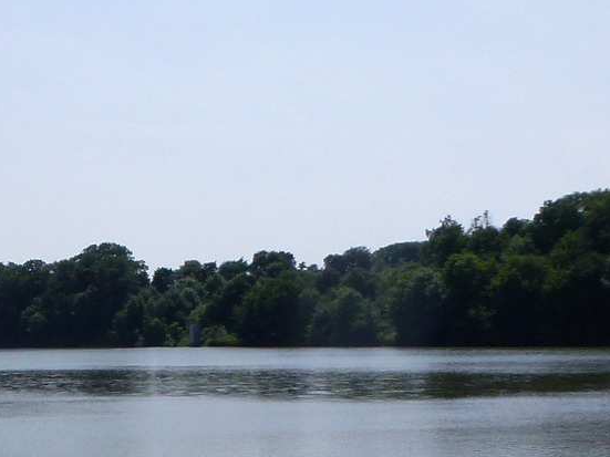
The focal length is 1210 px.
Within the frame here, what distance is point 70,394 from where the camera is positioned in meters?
50.8

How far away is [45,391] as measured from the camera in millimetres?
53807

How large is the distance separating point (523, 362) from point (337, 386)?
77.2 feet

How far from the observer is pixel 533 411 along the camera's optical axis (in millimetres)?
35959

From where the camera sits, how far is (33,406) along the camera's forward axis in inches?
1690

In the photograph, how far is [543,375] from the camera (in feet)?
186

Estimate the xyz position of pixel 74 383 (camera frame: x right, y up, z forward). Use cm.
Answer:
(-1178, -793, 6093)

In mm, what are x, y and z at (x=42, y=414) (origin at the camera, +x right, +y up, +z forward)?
(-8622, -6113, 38999)

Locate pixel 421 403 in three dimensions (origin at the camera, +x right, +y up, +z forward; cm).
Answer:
(387, -587, 4063)

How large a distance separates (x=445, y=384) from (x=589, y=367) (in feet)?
49.6

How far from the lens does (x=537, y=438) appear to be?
2778 cm

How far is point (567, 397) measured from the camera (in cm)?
4139

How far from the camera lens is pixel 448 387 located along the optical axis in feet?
162

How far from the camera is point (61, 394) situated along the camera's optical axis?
50853mm
